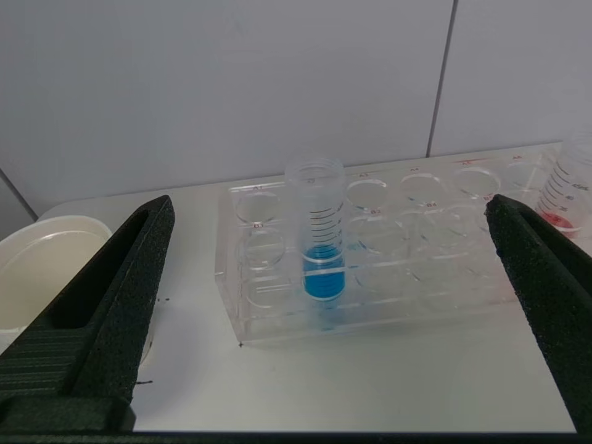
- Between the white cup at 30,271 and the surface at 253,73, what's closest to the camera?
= white cup at 30,271
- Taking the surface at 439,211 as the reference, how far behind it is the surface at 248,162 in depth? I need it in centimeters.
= 6.3
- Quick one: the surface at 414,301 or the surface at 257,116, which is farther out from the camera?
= surface at 257,116
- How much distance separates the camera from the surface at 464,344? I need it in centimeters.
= 27.4
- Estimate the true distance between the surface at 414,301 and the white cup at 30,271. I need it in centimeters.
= 26.0
